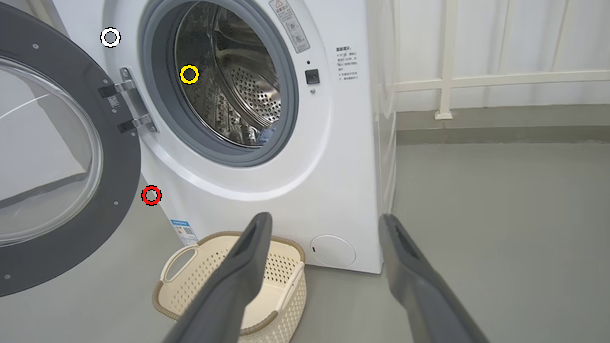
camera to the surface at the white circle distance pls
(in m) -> approximately 0.506m
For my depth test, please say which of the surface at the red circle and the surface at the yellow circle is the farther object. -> the surface at the red circle
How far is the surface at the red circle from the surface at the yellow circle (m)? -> approximately 0.721m
